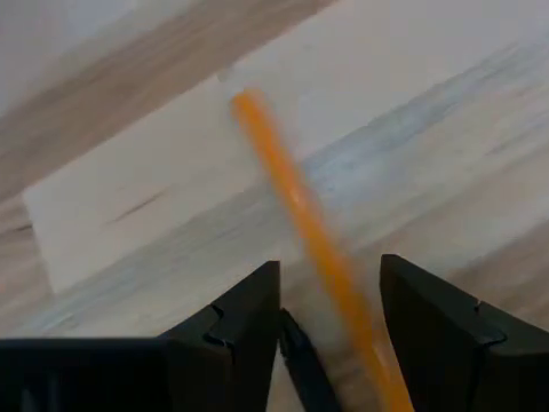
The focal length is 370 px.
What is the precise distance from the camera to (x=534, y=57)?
10.7cm

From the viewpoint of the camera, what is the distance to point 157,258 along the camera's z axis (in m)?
0.13

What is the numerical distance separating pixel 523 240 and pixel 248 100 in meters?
0.10

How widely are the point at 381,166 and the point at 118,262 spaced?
0.10 meters

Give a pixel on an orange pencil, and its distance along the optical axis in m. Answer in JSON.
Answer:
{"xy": [299, 212], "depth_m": 0.121}

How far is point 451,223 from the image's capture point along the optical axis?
0.354 ft

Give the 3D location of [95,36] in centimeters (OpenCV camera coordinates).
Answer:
(-7.1, -6.8, 15.2)

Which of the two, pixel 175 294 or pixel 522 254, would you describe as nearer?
pixel 522 254

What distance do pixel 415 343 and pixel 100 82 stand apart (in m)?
0.14

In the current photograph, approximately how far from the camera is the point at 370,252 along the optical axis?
4.46 inches

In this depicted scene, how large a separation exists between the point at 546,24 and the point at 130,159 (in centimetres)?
14.5

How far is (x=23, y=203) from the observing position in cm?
15.2

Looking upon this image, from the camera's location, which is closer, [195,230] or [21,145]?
[195,230]

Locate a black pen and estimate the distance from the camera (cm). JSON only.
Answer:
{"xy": [301, 355], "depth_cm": 11.4}

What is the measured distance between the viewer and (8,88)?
16.1cm

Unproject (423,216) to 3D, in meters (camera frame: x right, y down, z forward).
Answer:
(0.046, 0.003, 0.110)

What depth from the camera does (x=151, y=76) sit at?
0.469 feet

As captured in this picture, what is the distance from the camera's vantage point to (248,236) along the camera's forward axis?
125 mm

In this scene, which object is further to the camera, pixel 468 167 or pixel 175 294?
pixel 175 294
